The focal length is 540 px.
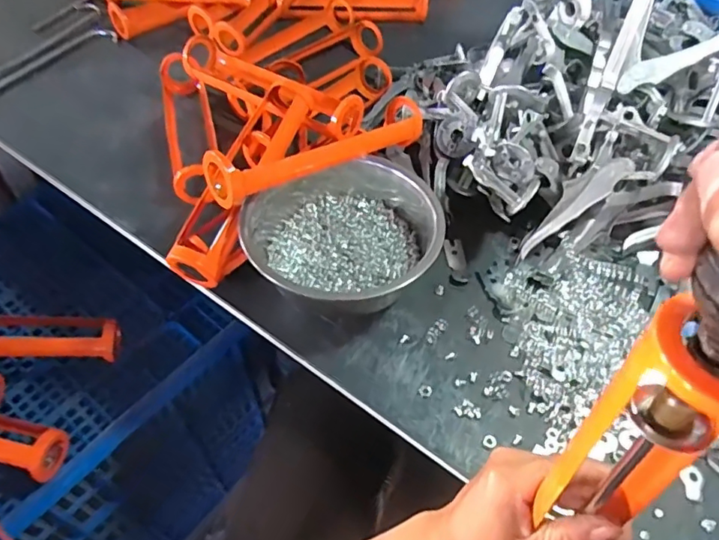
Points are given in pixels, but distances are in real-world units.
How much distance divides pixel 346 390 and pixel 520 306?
0.19 metres

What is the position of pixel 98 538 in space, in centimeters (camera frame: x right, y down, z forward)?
(-35.0, 36.0, 72.6)

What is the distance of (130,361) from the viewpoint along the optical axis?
0.69 m

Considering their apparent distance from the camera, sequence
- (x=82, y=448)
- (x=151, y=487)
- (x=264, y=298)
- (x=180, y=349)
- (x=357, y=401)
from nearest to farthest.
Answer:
(x=357, y=401) < (x=264, y=298) < (x=82, y=448) < (x=180, y=349) < (x=151, y=487)

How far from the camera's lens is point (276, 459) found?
492mm

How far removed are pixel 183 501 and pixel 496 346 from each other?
2.039 ft

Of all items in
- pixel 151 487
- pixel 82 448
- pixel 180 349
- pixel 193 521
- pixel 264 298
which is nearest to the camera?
pixel 264 298

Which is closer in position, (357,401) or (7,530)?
(357,401)

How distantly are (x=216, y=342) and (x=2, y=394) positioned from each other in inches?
10.11

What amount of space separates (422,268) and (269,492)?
0.25 metres

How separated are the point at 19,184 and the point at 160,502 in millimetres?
550

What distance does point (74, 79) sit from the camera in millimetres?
764

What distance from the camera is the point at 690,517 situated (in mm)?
409

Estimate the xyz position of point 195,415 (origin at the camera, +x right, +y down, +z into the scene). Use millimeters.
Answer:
(-227, 201, 746)

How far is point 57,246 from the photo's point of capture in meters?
0.83

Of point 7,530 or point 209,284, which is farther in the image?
point 7,530

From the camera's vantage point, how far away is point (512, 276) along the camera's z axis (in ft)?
1.79

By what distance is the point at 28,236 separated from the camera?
33.37 inches

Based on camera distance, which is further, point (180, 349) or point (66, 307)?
point (66, 307)

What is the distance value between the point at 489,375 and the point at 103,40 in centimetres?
74.4

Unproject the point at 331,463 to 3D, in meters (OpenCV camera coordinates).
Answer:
(-0.027, 0.188, 0.523)

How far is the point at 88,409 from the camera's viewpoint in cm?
66.7

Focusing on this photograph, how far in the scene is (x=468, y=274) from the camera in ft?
1.81
